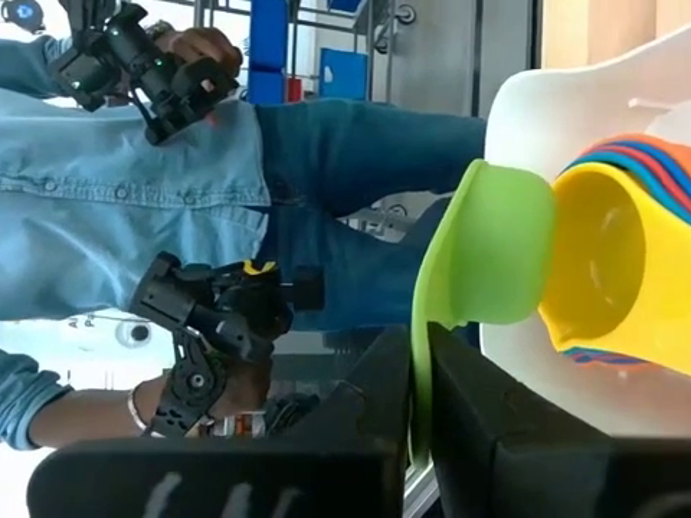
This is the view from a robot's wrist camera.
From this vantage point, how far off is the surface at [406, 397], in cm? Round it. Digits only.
7

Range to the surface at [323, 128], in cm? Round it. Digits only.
66

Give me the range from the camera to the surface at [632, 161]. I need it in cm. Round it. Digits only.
14

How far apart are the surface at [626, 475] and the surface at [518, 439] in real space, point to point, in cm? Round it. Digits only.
2

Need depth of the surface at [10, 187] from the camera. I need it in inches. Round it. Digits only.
20

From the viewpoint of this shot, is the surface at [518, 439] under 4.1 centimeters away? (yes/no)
No.

